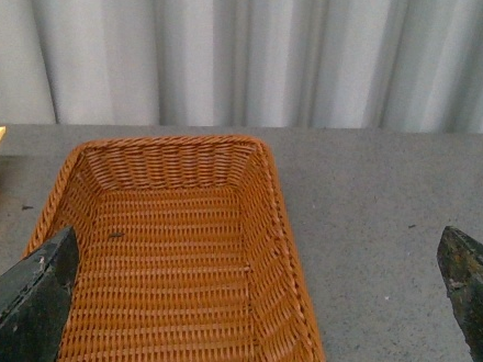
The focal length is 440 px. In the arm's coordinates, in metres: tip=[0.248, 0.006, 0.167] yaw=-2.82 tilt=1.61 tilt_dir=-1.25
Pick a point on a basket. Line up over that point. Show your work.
Basket: at (192, 303)
Spot straight below the gripper: below the image
Gap right in the image ≈ -0.032 m
Gap up in the image ≈ 0.204 m
Image right, in the arm's axes = (cos(yaw), sin(yaw)) = (cos(-2.82), sin(-2.82)) = (-0.949, -0.316)
Image up, in the arm's axes = (-sin(yaw), cos(yaw)) = (0.316, -0.949)
Move = gap right × image right + gap up × image up = -0.032 × (-0.949, -0.316) + 0.204 × (0.316, -0.949) = (0.095, -0.183) m
Goal = tip + move = (0.248, 0.006) + (0.095, -0.183) = (0.343, -0.177) m
Distance to move = √(0.095² + (-0.183)²) = 0.206 m
Lined up to begin with (within 0.02 m)? 0.206 ≥ 0.02, so no
